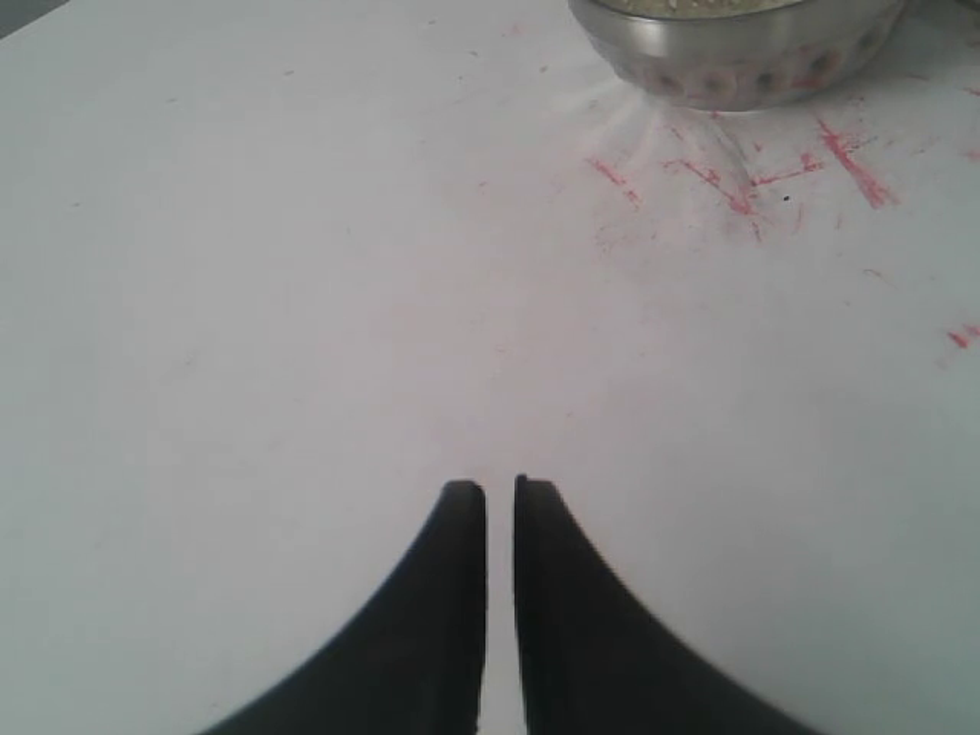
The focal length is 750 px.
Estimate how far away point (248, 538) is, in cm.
32.1
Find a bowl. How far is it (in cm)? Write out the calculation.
Location: (735, 52)
Edge pixels: (602, 56), (873, 56)
Size in pixels = 873 - 602 = 271 px
Real size ~ 11.9 cm
Depth = focal length * real size / size in pixels = 750 * 11.9 / 271 = 32.9 cm
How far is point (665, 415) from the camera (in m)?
0.301
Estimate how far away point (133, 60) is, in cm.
56.6
